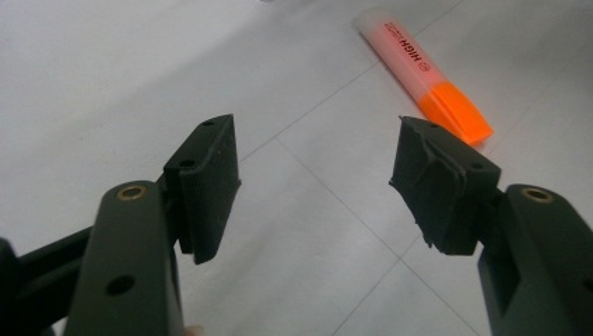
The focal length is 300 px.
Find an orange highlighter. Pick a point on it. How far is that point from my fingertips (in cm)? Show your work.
Where the fingertips would meet: pixel (310, 154), depth ≈ 10.8 cm
Orange highlighter: pixel (427, 74), depth ≈ 18.7 cm
Ahead = object depth − fingertip depth = 18.7 − 10.8 = 7.9 cm
Right of the fingertips ≈ 7.6 cm
Down from the fingertips ≈ -5.3 cm
Straight-line distance = √(ahead² + right² + down²) = √(7.9² + 7.6² + (-5.3)²) = 12.2 cm
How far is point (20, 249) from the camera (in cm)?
13.6
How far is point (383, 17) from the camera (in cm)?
20.9
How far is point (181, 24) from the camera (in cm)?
21.3
